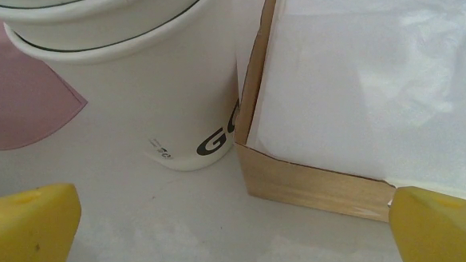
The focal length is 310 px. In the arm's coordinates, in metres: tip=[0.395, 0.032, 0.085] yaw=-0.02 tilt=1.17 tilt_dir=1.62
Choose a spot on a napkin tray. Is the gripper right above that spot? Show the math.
Napkin tray: at (310, 185)
Spot straight below the gripper: (255, 256)
Error right in the picture: about 0.027 m
Error up in the picture: about 0.019 m
Picture right, in the arm's axes = (cos(yaw), sin(yaw)) = (cos(-0.02), sin(-0.02)) = (1.000, -0.020)
Picture up, in the arm's axes = (-sin(yaw), cos(yaw)) = (0.020, 1.000)
Move = error right * picture right + error up * picture up = 0.027 * (1.000, -0.020) + 0.019 * (0.020, 1.000) = (0.027, 0.018) m
Target = tip + move = (0.395, 0.032) + (0.027, 0.018) = (0.422, 0.050) m
Distance to move = sqrt(0.027^2 + 0.018^2) = 0.032 m
Lined up (within 0.02 m)? 0.032 >= 0.02, so no
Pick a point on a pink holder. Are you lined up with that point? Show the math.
Pink holder: at (15, 96)
Spot straight below the gripper: (255, 256)
Error right in the picture: about -0.137 m
Error up in the picture: about 0.079 m
Picture right, in the arm's axes = (cos(yaw), sin(yaw)) = (cos(-0.02), sin(-0.02)) = (1.000, -0.020)
Picture up, in the arm's axes = (-sin(yaw), cos(yaw)) = (0.020, 1.000)
Move = error right * picture right + error up * picture up = -0.137 * (1.000, -0.020) + 0.079 * (0.020, 1.000) = (-0.135, 0.082) m
Target = tip + move = (0.395, 0.032) + (-0.135, 0.082) = (0.260, 0.114) m
Distance to move = sqrt((-0.135)^2 + 0.082^2) = 0.158 m
Lined up (within 0.02 m)? 0.158 >= 0.02, so no
